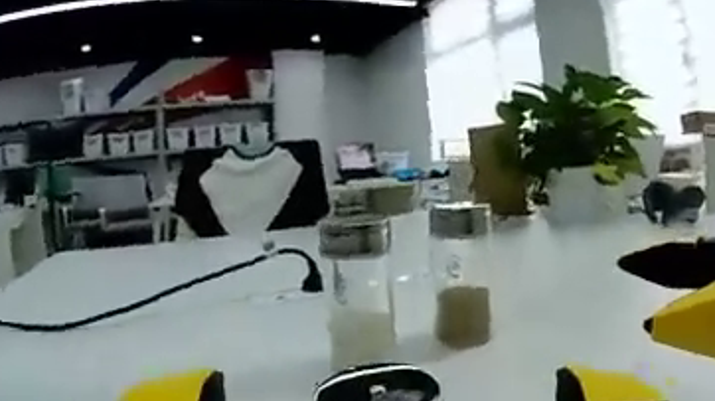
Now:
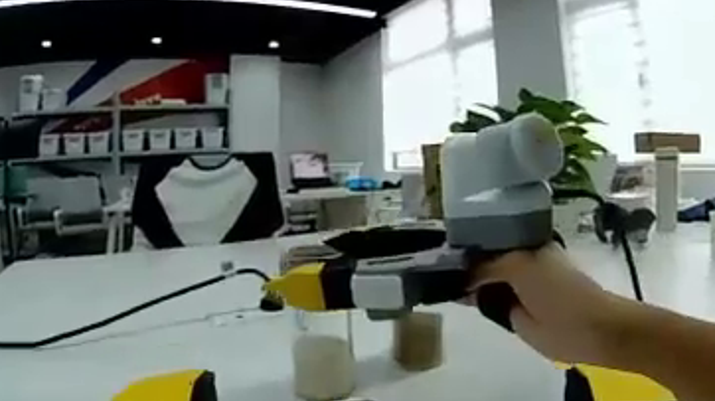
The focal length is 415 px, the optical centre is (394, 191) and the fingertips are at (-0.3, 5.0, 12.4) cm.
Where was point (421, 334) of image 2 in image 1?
[466, 308]
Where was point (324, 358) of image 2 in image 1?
[363, 331]
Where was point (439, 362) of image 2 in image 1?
[486, 338]
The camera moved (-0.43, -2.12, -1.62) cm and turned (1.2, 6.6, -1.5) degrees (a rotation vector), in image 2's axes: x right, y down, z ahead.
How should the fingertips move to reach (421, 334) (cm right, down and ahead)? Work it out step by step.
Match in image 1: (466, 308)
Lens distortion: too large to triangulate
Depth by eye ≈ 35.6 cm
Right of the camera ≈ 2.5 cm
Down from the camera ≈ 12.8 cm
Offset = (right, down, depth) - fingertips = (2.5, 12.8, 35.6) - (-0.3, 5.0, 12.4) = (2.8, 7.8, 23.2) cm
Between the fingers? no
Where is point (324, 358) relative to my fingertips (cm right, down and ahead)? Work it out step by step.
Match in image 1: (363, 331)
Lens distortion: too large to triangulate
Depth by eye ≈ 29.9 cm
Right of the camera ≈ -5.3 cm
Down from the camera ≈ 12.9 cm
Offset = (right, down, depth) - fingertips = (-5.3, 12.9, 29.9) - (-0.3, 5.0, 12.4) = (-5.0, 7.9, 17.5) cm
Between the fingers? no
